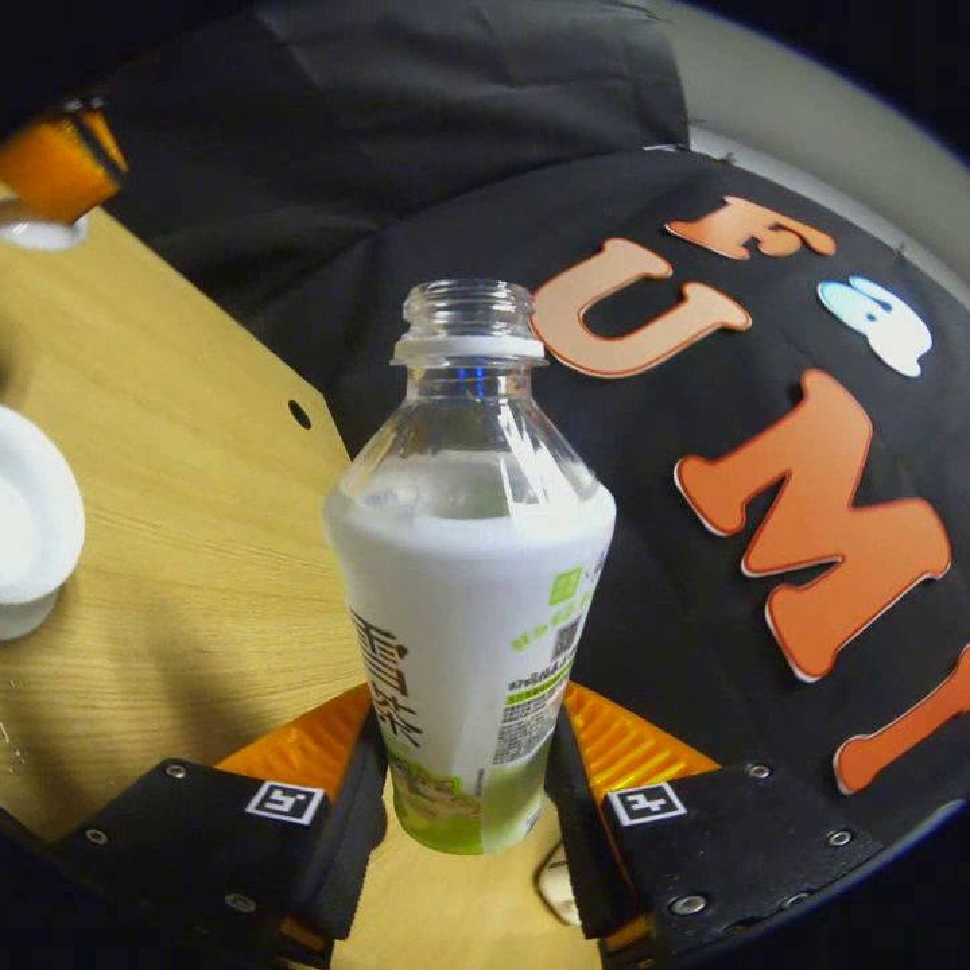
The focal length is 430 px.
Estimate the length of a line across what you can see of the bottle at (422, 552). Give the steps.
Actual size ≈ 5.5 cm
Endpoints: (324, 527), (592, 597)
Apparent size = √((592 - 324)² + (597 - 527)²) = 277 px
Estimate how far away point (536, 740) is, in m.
0.098
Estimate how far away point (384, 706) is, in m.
0.096
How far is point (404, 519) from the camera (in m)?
0.075
